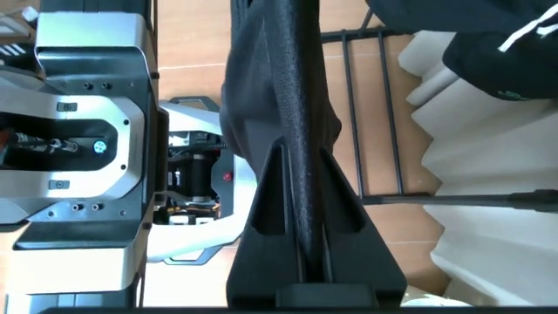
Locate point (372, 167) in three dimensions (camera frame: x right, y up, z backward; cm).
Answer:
(39.9, -3.9, -117.9)

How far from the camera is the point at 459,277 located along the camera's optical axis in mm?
965

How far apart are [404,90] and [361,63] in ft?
0.718

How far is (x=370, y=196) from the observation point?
45.61 inches

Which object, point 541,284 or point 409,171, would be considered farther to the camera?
point 409,171

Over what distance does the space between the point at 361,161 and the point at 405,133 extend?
224 millimetres

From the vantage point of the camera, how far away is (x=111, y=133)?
0.382 meters

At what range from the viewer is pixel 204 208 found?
101.7cm

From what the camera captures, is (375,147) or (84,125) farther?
(375,147)

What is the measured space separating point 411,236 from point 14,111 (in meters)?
1.239

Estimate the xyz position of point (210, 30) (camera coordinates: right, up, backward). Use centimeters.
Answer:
(-30.9, 58.9, -127.4)

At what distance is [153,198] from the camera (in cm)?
41.9

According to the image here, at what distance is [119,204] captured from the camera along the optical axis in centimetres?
37.8

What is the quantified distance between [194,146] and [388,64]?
895mm

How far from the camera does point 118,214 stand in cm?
37.6

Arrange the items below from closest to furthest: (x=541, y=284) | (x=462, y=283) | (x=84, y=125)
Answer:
(x=84, y=125)
(x=541, y=284)
(x=462, y=283)

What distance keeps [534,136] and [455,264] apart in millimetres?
481

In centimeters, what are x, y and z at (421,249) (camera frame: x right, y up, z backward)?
(58.3, -36.7, -112.9)

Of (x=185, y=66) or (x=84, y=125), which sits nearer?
(x=84, y=125)

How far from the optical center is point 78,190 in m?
0.363

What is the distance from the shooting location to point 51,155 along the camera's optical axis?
0.368 m

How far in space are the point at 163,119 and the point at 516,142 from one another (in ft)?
2.837

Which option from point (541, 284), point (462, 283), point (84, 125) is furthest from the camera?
point (462, 283)
